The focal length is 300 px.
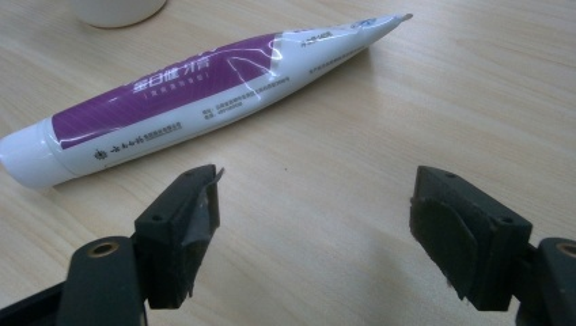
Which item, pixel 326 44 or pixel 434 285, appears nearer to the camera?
pixel 434 285

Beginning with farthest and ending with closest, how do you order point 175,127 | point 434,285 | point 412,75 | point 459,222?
point 412,75
point 175,127
point 434,285
point 459,222

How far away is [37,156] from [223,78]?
87 mm

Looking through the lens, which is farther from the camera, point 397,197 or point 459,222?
point 397,197

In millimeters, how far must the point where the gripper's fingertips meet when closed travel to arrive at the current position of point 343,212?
30

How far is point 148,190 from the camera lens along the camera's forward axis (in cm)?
14.4

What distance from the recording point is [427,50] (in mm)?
183

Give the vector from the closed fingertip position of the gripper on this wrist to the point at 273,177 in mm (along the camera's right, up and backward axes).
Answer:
(-15, 0, -31)

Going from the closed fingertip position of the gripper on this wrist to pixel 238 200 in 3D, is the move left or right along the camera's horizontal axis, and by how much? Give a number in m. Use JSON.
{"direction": "left", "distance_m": 0.032}

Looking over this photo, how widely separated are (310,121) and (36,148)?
0.410ft

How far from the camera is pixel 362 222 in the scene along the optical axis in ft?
0.43

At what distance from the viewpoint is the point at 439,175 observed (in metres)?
0.09

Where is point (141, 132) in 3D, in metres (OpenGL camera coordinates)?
(-0.066, 0.014, -0.134)

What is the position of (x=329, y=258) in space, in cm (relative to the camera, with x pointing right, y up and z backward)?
(1.7, -4.0, -12.3)

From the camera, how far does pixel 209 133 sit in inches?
6.23

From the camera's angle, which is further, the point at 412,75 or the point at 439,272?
the point at 412,75

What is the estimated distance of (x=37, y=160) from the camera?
0.12m

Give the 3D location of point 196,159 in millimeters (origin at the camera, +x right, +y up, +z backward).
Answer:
(-47, 2, -151)

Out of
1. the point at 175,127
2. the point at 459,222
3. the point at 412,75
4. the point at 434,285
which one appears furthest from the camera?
the point at 412,75

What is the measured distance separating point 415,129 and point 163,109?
4.92 inches

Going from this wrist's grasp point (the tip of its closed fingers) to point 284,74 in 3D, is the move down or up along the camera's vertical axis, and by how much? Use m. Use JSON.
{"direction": "up", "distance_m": 0.051}

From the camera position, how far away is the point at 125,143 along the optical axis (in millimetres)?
134

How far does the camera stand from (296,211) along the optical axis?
13.4 cm

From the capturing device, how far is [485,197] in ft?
0.24

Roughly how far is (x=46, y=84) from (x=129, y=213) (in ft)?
0.38

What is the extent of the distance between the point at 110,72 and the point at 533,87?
0.827 ft

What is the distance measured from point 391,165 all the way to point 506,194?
51 millimetres
